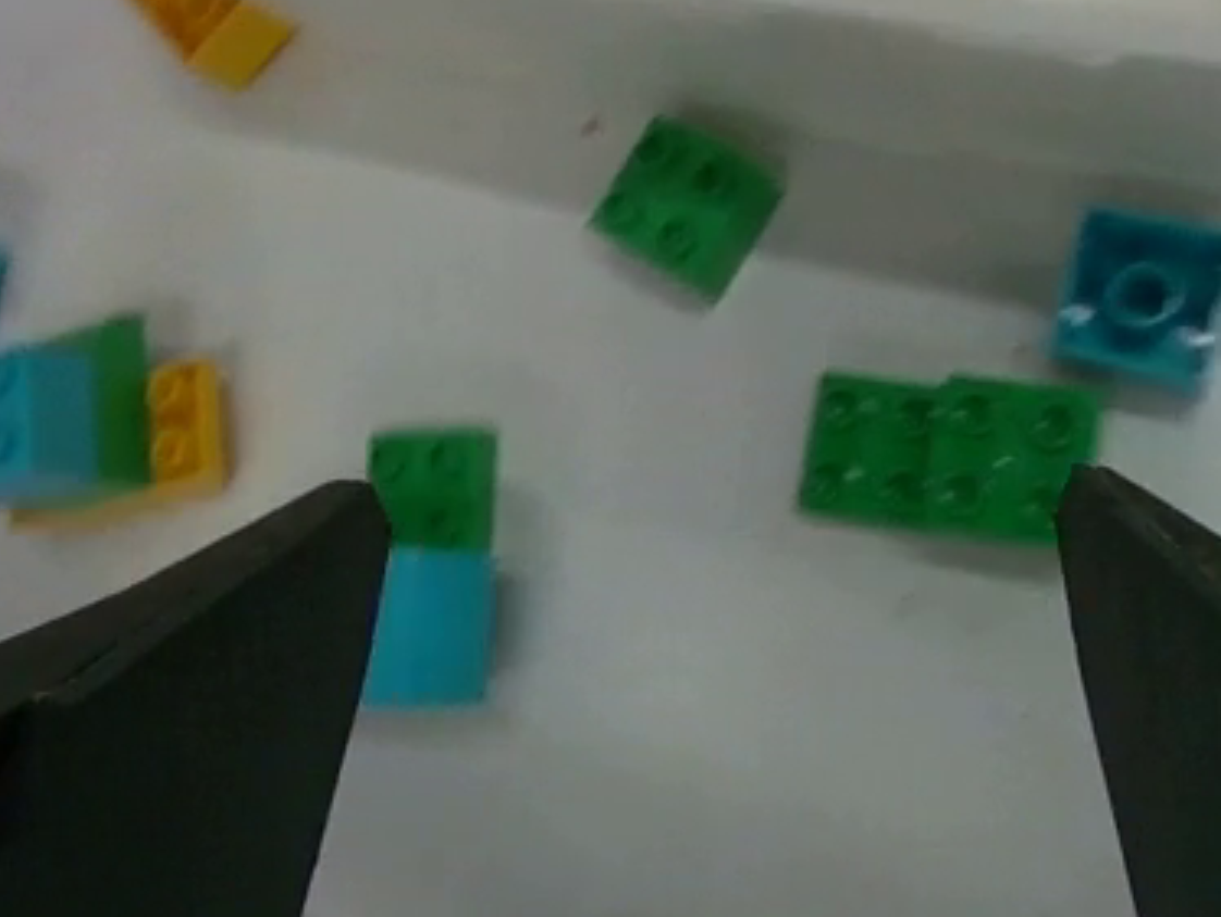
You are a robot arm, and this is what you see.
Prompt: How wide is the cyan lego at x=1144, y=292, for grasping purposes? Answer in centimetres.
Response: 3.0

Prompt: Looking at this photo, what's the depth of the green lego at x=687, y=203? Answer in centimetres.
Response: 29.6

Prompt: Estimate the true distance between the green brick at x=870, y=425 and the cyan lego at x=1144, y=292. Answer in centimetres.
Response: 6.4

